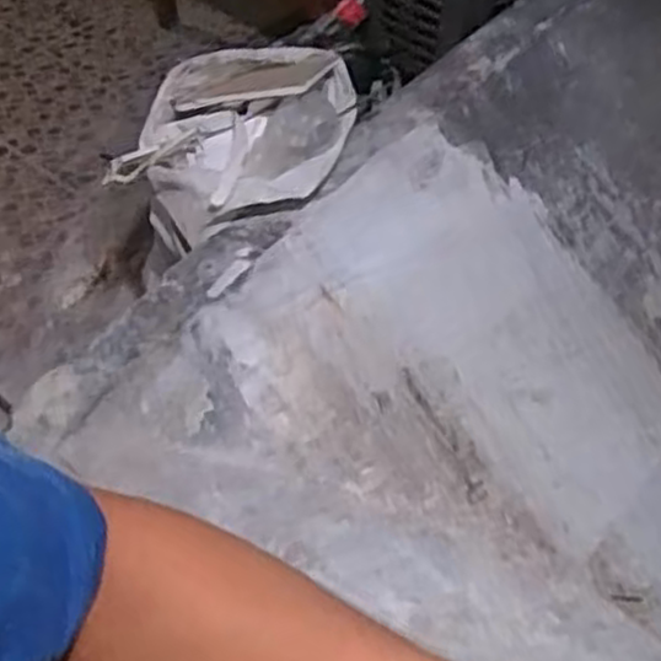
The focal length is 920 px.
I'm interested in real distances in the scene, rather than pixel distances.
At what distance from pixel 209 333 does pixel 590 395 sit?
2.358 ft

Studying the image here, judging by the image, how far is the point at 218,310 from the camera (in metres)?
1.25

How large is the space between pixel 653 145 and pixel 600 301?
33.6 cm

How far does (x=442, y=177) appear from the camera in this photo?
147.7 cm

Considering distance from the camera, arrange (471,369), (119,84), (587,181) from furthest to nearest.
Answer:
(119,84) → (587,181) → (471,369)

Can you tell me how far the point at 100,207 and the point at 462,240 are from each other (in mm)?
832

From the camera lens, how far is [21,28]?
2.36 m

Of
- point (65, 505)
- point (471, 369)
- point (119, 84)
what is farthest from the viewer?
point (119, 84)

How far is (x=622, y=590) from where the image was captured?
1.66 m

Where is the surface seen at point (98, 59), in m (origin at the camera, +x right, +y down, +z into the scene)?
(-0.600, -0.703, 2.294)

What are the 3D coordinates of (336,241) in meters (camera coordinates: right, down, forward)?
(0.007, -0.133, 1.356)

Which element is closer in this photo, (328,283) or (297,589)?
(297,589)

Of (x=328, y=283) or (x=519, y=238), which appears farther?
(x=519, y=238)

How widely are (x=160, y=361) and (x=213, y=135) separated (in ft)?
1.21

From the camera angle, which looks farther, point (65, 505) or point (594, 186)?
point (594, 186)

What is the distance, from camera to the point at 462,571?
1372 mm

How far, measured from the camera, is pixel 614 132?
1.69m

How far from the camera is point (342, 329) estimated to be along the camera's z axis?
4.501 ft

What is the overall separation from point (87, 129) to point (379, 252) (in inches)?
45.49

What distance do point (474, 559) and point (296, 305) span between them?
0.46m

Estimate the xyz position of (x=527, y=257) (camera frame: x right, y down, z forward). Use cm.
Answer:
(32.8, -12.6, 157.7)

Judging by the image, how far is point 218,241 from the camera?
4.328 ft

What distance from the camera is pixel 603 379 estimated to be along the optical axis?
64.50 inches
